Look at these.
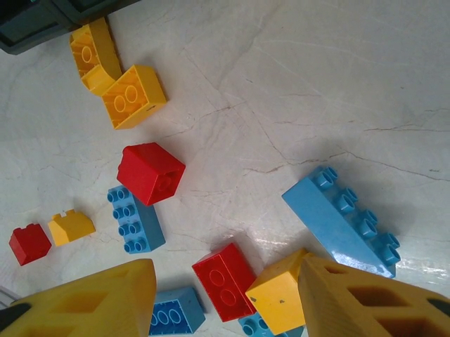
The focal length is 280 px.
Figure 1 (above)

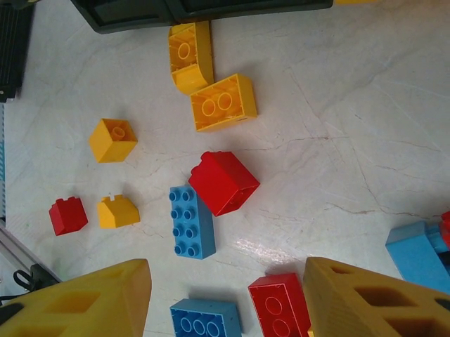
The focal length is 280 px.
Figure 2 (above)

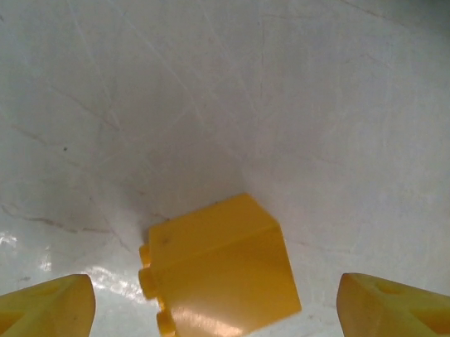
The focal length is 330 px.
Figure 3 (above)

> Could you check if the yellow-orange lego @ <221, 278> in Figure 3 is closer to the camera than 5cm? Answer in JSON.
{"value": false}
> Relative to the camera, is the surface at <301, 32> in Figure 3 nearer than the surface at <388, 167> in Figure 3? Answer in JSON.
{"value": true}
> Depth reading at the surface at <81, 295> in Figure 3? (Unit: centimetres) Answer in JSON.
{"value_cm": 8.4}
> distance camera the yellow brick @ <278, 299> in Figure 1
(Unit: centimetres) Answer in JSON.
{"value_cm": 16.7}
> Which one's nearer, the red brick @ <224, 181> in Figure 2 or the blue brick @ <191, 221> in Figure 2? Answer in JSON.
{"value": "red brick"}
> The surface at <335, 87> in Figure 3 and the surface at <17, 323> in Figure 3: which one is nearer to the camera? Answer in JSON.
{"value": "surface at <17, 323> in Figure 3"}
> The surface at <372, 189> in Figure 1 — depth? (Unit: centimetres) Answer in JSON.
{"value_cm": 15.6}
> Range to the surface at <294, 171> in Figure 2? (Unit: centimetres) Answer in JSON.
{"value_cm": 20.2}
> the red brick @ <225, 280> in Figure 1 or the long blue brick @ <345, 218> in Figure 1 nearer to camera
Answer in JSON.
{"value": "long blue brick"}
